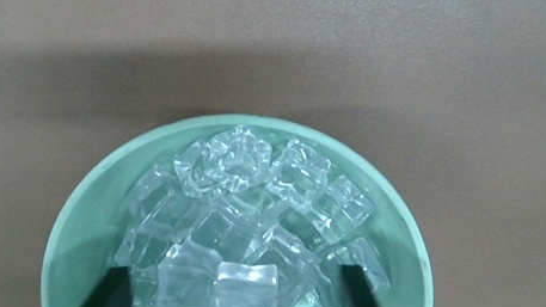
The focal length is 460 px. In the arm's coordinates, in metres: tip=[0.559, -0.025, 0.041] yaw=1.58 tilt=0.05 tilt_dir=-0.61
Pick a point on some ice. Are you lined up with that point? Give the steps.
Ice: pixel (243, 304)
Going straight down, the gripper lands at: (238, 260)
Gap right in the image ~ 0.001 m
Gap up in the image ~ -0.018 m
Image right, in the arm's axes = (cos(yaw), sin(yaw)) = (cos(1.58), sin(1.58)) = (-0.009, 1.000)
Image up, in the arm's axes = (-sin(yaw), cos(yaw)) = (-1.000, -0.009)
Move = gap right * image right + gap up * image up = 0.001 * (-0.009, 1.000) + (-0.018) * (-1.000, -0.009) = (0.018, 0.001) m
Target = tip + move = (0.559, -0.025) + (0.018, 0.001) = (0.577, -0.024) m
Length of the move = sqrt(0.018**2 + 0.001**2) = 0.018 m
Lined up (within 0.02 m)? 0.018 < 0.02, so yes
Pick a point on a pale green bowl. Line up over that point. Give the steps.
Pale green bowl: pixel (89, 229)
Going straight down, the gripper lands at: (238, 260)
Gap right in the image ~ -0.055 m
Gap up in the image ~ 0.017 m
Image right, in the arm's axes = (cos(yaw), sin(yaw)) = (cos(1.58), sin(1.58)) = (-0.009, 1.000)
Image up, in the arm's axes = (-sin(yaw), cos(yaw)) = (-1.000, -0.009)
Move = gap right * image right + gap up * image up = -0.055 * (-0.009, 1.000) + 0.017 * (-1.000, -0.009) = (-0.017, -0.055) m
Target = tip + move = (0.559, -0.025) + (-0.017, -0.055) = (0.542, -0.080) m
Length of the move = sqrt((-0.017)**2 + (-0.055)**2) = 0.058 m
Already lined up (within 0.02 m)? 0.058 >= 0.02, so no
